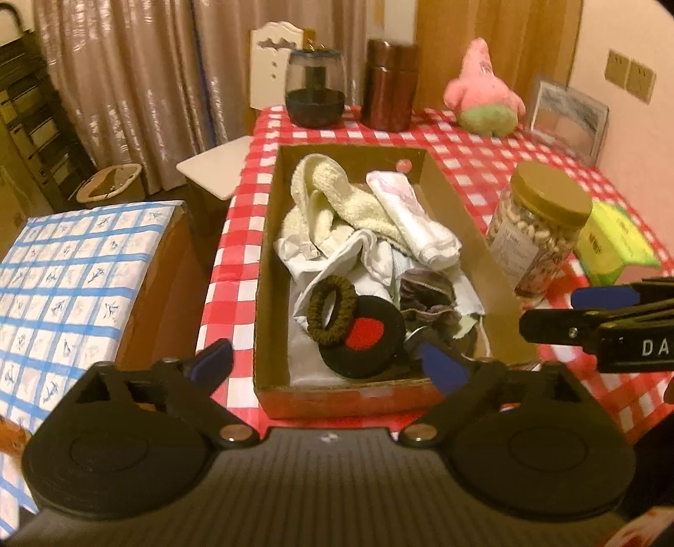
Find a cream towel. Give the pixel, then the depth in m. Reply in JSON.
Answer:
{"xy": [337, 194], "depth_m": 0.281}

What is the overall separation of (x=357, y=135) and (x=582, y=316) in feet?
1.80

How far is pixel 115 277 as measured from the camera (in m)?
0.67

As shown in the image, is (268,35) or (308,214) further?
(268,35)

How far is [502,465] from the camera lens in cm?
4.4

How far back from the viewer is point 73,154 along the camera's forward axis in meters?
1.43

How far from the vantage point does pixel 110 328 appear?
57.0 centimetres

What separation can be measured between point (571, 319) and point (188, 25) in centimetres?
169.8

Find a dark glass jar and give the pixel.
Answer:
[314,91]

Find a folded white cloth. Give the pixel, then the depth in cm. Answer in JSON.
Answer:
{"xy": [413, 219], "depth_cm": 27.5}

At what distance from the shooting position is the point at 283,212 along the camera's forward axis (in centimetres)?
37.7

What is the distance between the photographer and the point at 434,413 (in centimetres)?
6.5

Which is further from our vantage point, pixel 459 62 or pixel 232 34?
pixel 232 34

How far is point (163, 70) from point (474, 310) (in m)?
1.72

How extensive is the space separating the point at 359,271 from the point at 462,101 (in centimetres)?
54.2

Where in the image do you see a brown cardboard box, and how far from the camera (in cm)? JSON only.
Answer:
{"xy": [270, 236], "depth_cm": 28.8}

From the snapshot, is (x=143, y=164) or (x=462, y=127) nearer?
(x=462, y=127)

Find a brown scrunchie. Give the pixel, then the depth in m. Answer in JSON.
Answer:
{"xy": [331, 309], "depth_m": 0.258}

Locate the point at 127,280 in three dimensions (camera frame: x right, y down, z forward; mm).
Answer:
(-503, 34, 669)

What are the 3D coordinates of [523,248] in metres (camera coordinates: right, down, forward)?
(0.186, -0.017, 0.259)

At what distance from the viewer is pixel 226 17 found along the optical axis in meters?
1.09

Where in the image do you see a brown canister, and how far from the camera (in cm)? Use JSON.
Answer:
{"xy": [390, 84], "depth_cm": 53.4}

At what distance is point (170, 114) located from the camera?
141.4cm
